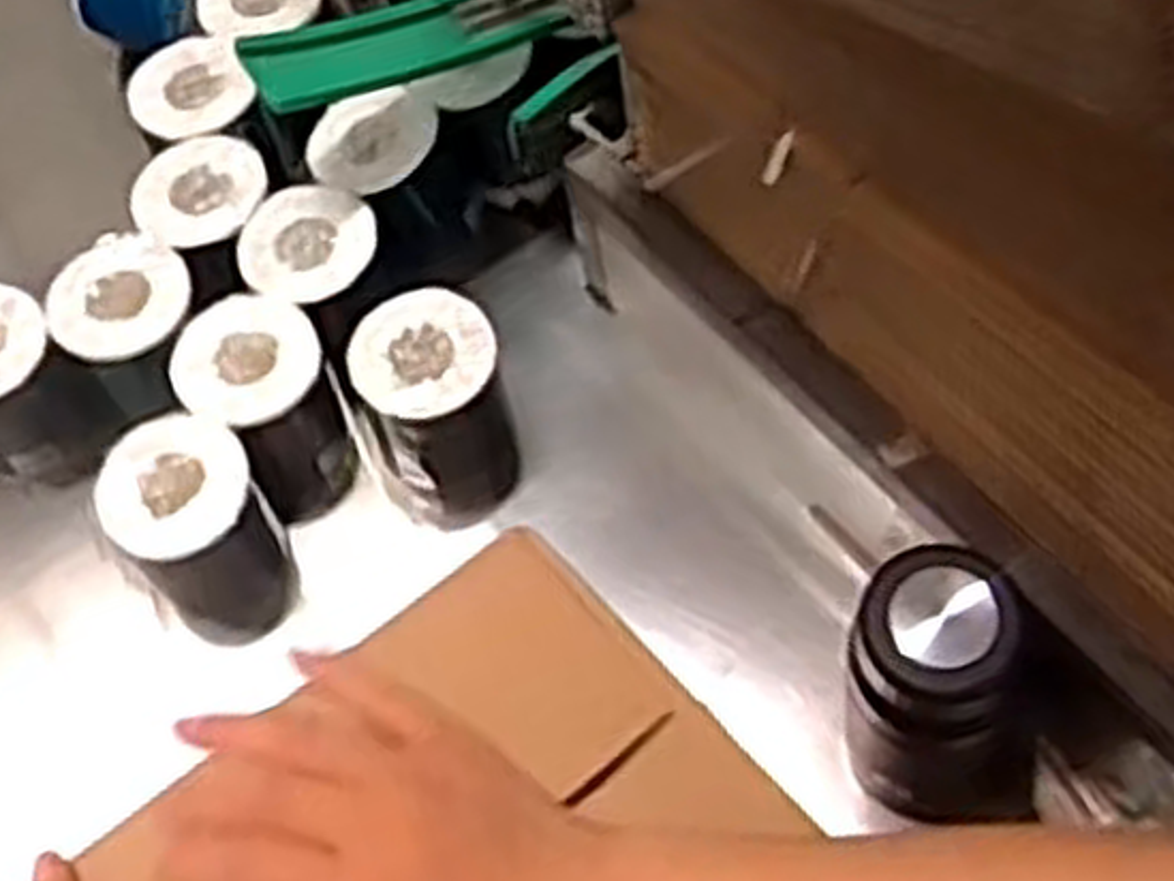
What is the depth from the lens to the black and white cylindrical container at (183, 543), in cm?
106.1
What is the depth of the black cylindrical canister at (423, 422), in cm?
110.2
